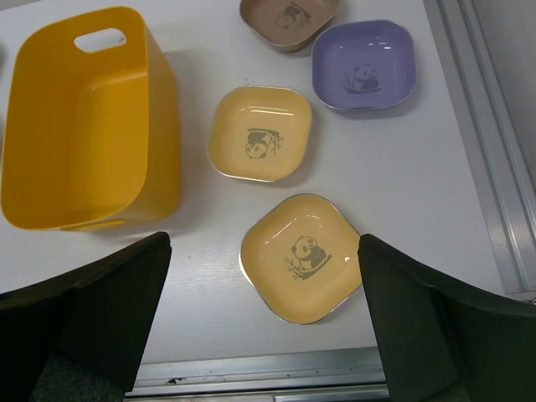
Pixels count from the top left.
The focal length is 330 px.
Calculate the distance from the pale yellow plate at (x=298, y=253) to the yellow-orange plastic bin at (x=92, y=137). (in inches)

15 in

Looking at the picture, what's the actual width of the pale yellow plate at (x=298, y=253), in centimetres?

14 cm

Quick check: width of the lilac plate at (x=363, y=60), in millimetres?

146 mm

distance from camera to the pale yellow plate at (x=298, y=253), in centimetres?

45 cm

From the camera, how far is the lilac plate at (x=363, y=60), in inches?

20 in

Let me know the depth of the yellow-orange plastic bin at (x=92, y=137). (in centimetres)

55 cm

